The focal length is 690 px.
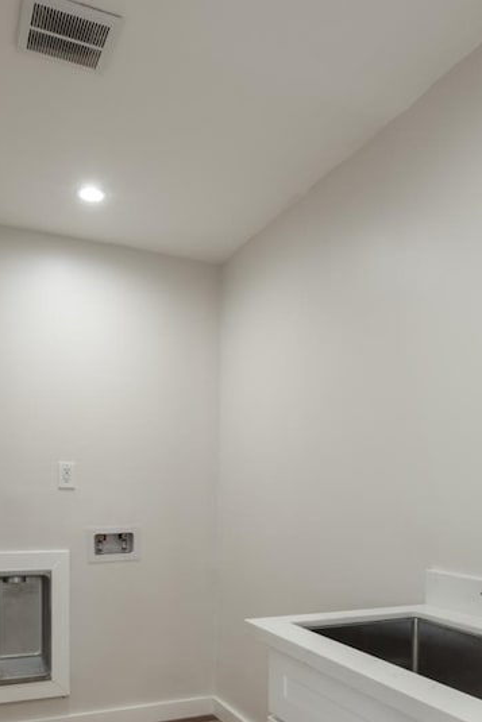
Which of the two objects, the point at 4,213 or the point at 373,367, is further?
the point at 4,213

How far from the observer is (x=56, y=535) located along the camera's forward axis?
3.50 metres

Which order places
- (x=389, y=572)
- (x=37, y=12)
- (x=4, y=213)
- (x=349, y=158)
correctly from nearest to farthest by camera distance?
(x=37, y=12) < (x=389, y=572) < (x=349, y=158) < (x=4, y=213)

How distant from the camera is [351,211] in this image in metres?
2.73

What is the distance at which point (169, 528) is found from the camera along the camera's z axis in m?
3.75

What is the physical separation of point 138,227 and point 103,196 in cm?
38

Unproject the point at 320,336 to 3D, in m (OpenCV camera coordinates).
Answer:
(0.33, -0.10, 2.88)

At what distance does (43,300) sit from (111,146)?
1.16m

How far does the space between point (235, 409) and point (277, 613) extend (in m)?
1.11

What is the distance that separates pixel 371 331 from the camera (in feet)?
8.25

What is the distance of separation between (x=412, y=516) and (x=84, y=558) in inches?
78.1

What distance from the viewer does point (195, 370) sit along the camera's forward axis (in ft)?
12.8

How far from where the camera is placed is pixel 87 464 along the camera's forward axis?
3610mm

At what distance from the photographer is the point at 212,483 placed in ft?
12.7

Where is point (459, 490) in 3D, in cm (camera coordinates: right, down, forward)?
(65, 39, 201)

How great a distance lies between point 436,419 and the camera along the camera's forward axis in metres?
2.14

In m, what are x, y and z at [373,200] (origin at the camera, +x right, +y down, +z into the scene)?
(0.49, -0.59, 2.59)

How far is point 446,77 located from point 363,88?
26 centimetres

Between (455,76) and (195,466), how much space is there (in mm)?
2423

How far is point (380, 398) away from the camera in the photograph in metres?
2.44

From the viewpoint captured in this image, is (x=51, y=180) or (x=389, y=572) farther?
(x=51, y=180)

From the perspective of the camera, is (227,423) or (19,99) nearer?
(19,99)

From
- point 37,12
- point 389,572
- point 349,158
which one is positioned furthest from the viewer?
point 349,158
